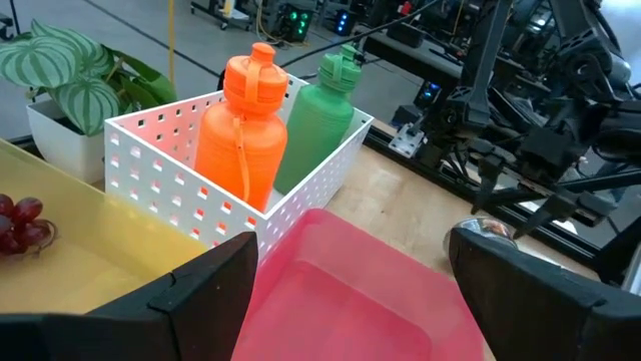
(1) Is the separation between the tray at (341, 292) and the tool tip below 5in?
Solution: no
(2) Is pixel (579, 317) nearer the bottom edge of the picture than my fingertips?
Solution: yes
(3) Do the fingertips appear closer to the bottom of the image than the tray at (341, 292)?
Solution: no
